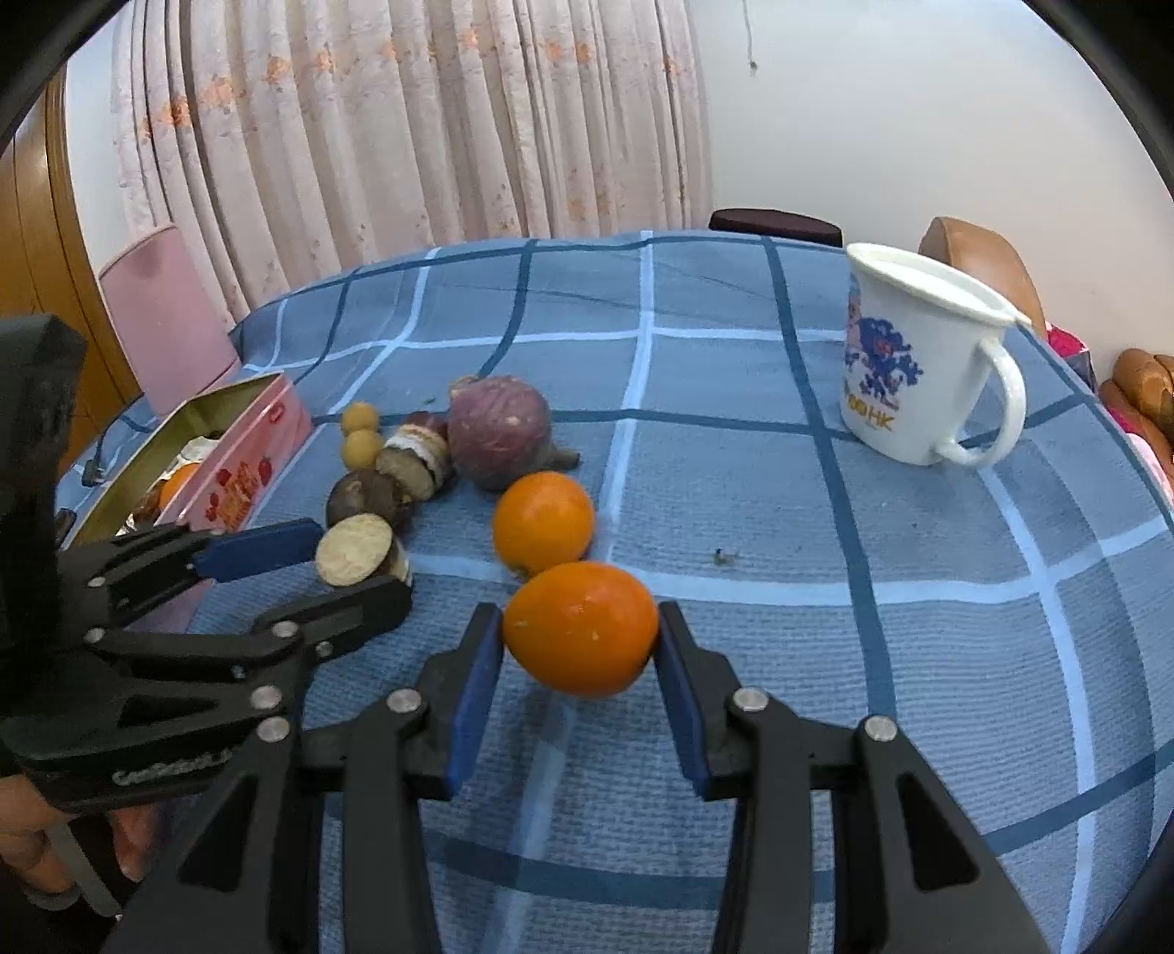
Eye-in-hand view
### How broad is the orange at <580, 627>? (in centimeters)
Roughly 3.6 cm.

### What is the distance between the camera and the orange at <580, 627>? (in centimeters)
Its depth is about 9.8 cm.

